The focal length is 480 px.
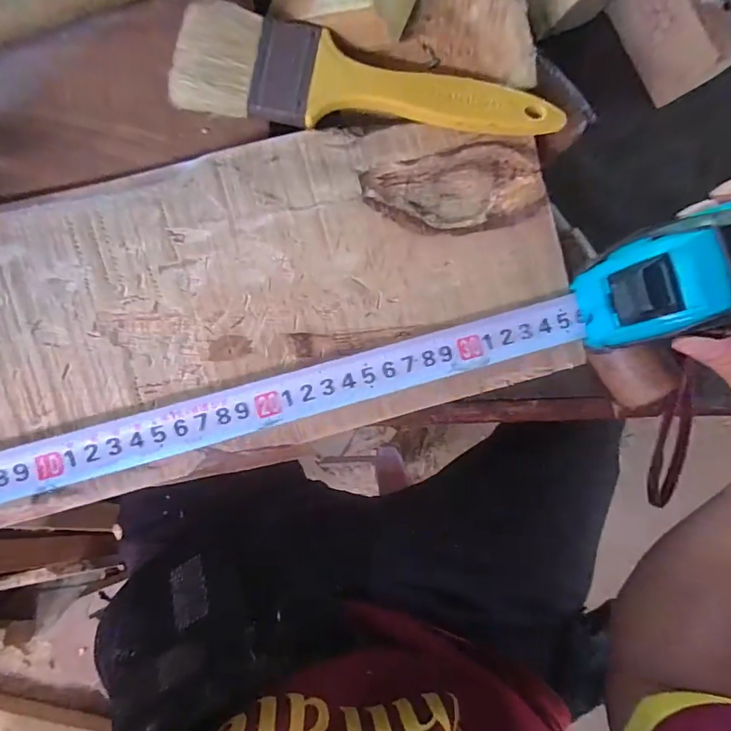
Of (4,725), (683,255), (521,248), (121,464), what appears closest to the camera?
(683,255)

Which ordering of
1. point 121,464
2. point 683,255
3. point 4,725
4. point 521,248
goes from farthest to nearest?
1. point 4,725
2. point 521,248
3. point 121,464
4. point 683,255

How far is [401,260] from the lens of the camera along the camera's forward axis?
22.9 centimetres

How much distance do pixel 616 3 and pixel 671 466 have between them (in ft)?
0.873

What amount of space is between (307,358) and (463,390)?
0.251 ft

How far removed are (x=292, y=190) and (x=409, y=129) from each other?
6.3 centimetres

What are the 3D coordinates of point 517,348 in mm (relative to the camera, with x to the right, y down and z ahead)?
(73, -8, 233)

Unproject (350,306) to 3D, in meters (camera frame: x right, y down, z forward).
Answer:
(-0.008, -0.027, 0.226)

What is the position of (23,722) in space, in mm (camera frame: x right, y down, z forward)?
(-623, 649, 811)

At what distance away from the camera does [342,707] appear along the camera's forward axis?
289mm

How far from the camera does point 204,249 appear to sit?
0.714 ft

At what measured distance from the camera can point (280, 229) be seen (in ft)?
0.730

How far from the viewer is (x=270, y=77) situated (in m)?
0.222

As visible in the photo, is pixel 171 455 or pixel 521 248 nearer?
pixel 171 455

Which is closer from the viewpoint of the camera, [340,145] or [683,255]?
[683,255]

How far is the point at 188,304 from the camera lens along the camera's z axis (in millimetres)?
216

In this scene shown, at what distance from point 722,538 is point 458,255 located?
220 mm

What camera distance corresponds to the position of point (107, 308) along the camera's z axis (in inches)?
8.35

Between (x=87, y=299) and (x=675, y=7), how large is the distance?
318 millimetres

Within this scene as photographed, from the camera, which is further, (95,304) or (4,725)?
(4,725)

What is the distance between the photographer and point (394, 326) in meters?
0.228

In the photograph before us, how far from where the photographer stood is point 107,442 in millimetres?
208
